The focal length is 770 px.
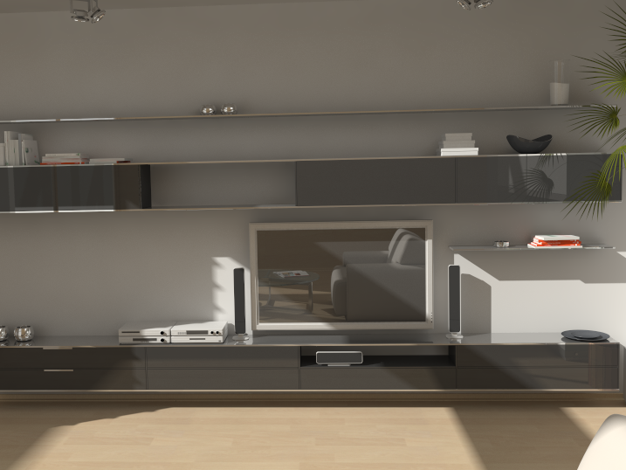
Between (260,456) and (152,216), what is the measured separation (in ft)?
6.05

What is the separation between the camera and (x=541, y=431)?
15.5 ft

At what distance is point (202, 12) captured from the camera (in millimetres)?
5147

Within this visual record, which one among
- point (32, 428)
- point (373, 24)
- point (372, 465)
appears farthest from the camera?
point (373, 24)

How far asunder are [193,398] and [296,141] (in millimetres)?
1921

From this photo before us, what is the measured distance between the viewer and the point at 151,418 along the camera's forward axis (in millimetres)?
4999

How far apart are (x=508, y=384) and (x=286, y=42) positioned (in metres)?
2.66

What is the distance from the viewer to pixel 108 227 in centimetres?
529

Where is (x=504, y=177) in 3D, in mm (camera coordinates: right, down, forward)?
(1197, -360, 4934)

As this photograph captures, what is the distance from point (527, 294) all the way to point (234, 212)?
6.74 ft

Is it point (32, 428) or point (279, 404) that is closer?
point (32, 428)

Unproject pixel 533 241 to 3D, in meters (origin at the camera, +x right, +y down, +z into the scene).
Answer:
(1.45, 0.04, 5.18)

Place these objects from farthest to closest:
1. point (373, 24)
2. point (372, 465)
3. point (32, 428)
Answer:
point (373, 24)
point (32, 428)
point (372, 465)

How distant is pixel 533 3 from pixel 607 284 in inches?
75.5

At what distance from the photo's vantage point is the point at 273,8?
16.9 feet

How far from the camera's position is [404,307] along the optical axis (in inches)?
206

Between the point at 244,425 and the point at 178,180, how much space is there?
169cm

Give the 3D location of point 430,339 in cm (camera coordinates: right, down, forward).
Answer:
(77, 69, 516)

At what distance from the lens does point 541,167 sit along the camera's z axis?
16.2 feet

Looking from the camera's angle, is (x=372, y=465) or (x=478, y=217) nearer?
(x=372, y=465)

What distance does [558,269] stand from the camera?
17.3 ft

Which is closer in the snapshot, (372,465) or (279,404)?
(372,465)

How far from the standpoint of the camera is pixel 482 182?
4.94 metres
